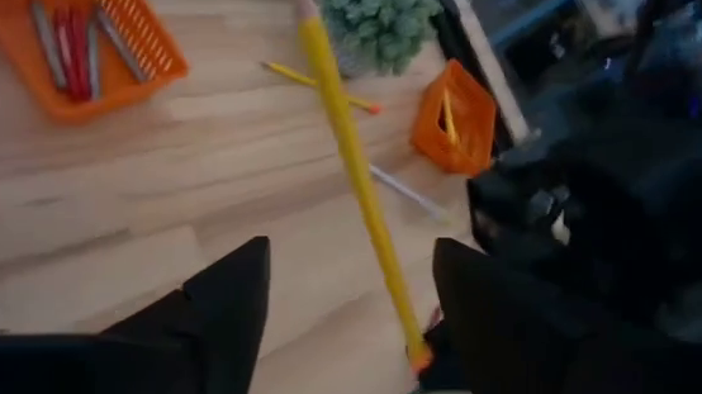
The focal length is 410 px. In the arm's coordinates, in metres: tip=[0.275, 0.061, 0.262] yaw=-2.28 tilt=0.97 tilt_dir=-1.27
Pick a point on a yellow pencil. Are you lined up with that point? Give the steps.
Yellow pencil: pixel (276, 67)
Going straight down, the gripper lands at: (113, 333)
Gap right in the image ~ 0.115 m
Gap up in the image ~ 0.295 m
Image right, in the arm's axes = (cos(yaw), sin(yaw)) = (cos(-2.28), sin(-2.28)) = (-0.651, -0.759)
Image up, in the arm's axes = (-sin(yaw), cos(yaw)) = (0.759, -0.651)
Move = gap right * image right + gap up * image up = 0.115 * (-0.651, -0.759) + 0.295 * (0.759, -0.651) = (0.149, -0.279) m
New position = tip + move = (0.275, 0.061) + (0.149, -0.279) = (0.424, -0.218) m
Length of the move = sqrt(0.149**2 + (-0.279)**2) = 0.316 m
Lined up (within 0.02 m)? 0.316 >= 0.02, so no
